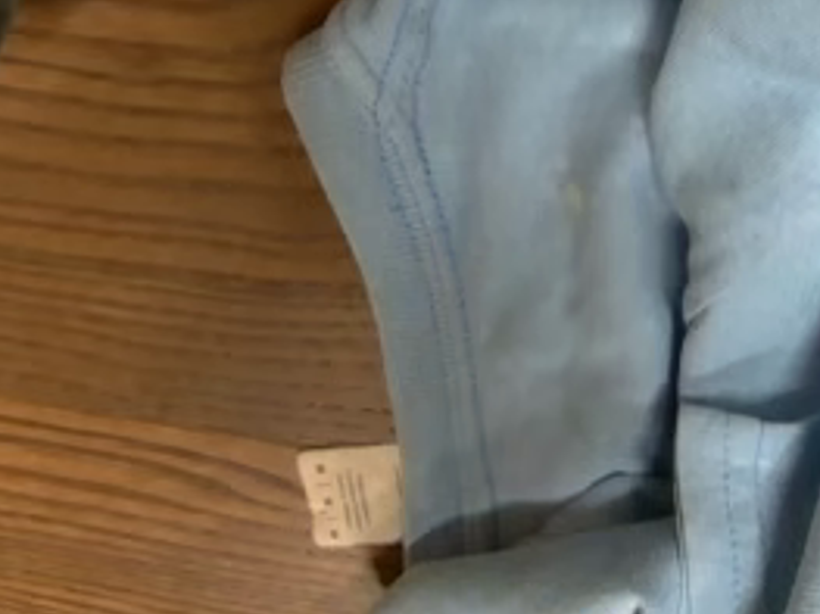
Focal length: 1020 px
### Hey, how wide's the white tag at [350, 475]? No need to be exact. Tell me briefly.
Probably around 2 cm.

### How far does the camera sit from the white tag at [350, 475]? No need to be exact. Tell me briefly.
The white tag at [350, 475] sits about 24 cm away.

